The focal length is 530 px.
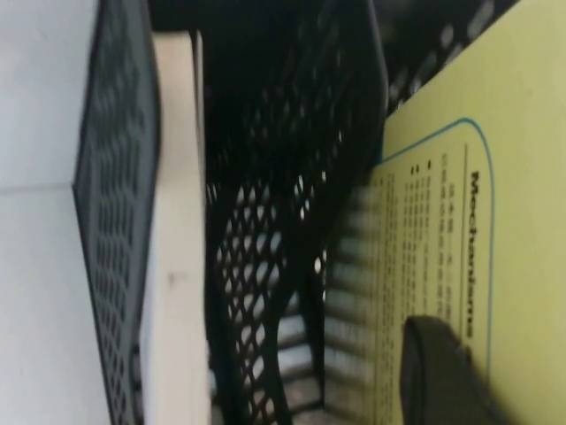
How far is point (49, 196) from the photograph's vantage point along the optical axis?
0.42m

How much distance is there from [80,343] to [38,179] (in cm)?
12.9

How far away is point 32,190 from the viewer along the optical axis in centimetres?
42.0

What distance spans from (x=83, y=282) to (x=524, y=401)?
0.38m

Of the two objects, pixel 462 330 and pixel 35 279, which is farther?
pixel 35 279

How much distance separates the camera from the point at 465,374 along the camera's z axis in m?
0.08

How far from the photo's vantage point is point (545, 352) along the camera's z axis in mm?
83

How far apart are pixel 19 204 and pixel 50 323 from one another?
0.312 feet

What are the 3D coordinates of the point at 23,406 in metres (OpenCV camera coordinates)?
(-0.174, 0.127, 0.365)

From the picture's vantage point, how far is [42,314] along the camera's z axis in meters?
0.39

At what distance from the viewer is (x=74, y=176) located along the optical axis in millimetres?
414

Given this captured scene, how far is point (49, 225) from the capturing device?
41.6 cm

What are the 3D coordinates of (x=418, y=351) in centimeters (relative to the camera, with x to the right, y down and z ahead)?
(2.5, 2.3, 9.5)

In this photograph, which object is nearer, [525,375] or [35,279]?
[525,375]

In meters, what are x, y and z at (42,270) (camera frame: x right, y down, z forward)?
(-0.177, 0.038, 0.402)

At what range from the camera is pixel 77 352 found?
1.283 ft

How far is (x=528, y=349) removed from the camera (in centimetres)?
8.7

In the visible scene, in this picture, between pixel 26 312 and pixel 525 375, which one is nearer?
pixel 525 375

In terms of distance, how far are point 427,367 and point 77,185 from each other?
1.193ft

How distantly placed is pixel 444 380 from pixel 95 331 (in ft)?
1.19
